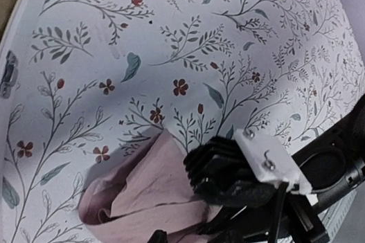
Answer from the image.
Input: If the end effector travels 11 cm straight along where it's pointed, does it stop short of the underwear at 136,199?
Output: Nope
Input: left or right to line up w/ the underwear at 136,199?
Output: Confirmed: left.
